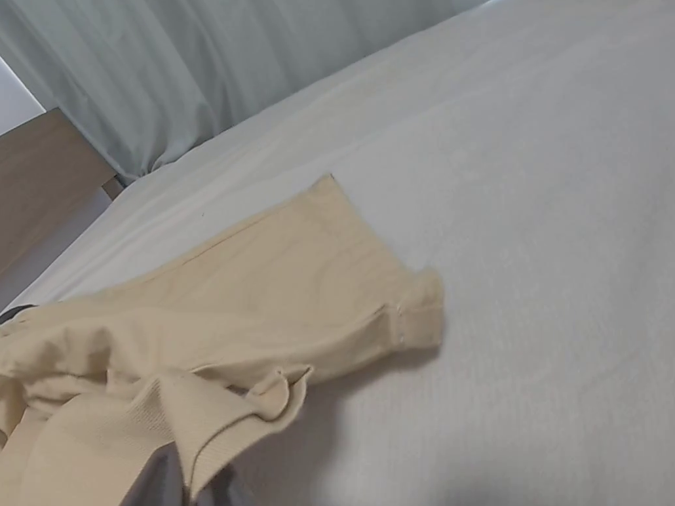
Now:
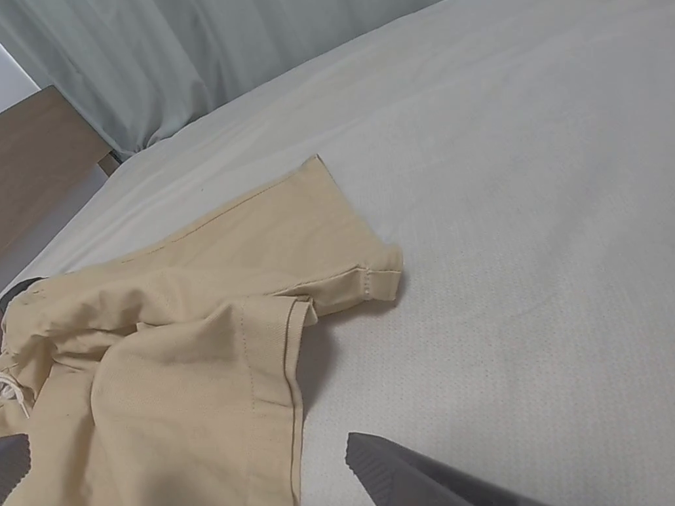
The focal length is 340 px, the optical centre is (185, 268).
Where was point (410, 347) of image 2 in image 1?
[461, 422]
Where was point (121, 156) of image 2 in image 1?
[125, 180]
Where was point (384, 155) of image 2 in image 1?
[407, 172]
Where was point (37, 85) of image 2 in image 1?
[42, 107]
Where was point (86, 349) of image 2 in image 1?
[57, 394]
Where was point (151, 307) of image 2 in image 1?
[119, 354]
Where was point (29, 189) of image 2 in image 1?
[30, 211]
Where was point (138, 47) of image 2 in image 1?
[143, 70]
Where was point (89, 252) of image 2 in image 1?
[83, 279]
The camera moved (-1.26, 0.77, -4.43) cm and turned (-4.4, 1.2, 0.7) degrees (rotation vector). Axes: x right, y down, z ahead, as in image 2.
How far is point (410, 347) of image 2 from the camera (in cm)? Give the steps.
Match in image 1: (461, 422)
Lens distortion: too large to triangulate
Depth ~ 14.2 cm
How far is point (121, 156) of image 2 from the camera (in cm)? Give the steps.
Match in image 1: (125, 180)
Lens distortion: small
Corrected for the turn = (125, 180) rotated by (4.4, -1.2, -0.7) degrees = (115, 152)
Parallax in x = 115 - 121 = -6 px, too small to triangulate
Depth ~ 142.1 cm
